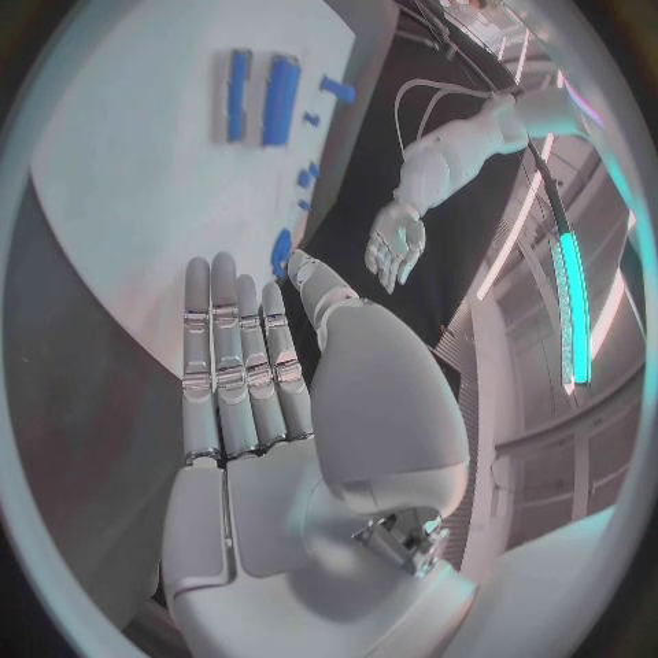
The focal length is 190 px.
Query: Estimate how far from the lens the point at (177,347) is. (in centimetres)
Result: ~14.2 cm
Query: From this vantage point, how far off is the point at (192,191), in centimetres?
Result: ~9.4 cm
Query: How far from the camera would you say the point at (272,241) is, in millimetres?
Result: ~269 mm
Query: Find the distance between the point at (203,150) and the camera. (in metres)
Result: ~0.085 m
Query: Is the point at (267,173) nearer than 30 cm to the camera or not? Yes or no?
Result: yes
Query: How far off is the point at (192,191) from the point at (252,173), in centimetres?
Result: ~7.3 cm
